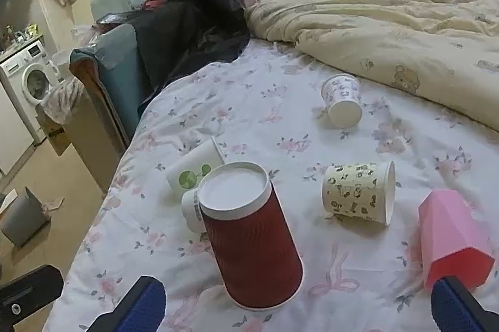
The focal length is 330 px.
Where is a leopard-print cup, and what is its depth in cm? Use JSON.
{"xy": [360, 192], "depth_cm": 33.0}
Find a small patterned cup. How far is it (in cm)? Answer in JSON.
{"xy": [343, 100], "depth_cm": 48.7}
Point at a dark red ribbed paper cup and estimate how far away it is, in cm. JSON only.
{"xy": [253, 237], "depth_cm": 25.3}
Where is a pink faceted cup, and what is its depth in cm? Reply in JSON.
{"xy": [454, 240], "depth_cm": 25.3}
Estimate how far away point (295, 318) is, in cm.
29.0
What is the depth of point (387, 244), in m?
0.335
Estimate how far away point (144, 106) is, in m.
0.668
